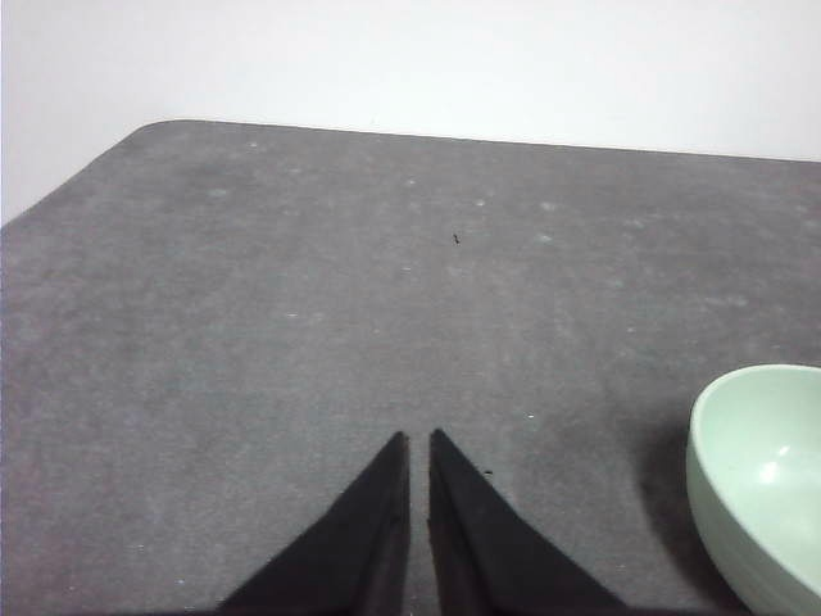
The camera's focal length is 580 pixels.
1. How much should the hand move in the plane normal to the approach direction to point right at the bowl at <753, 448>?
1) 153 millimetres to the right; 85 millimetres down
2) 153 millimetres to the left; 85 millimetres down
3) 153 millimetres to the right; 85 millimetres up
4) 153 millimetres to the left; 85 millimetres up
1
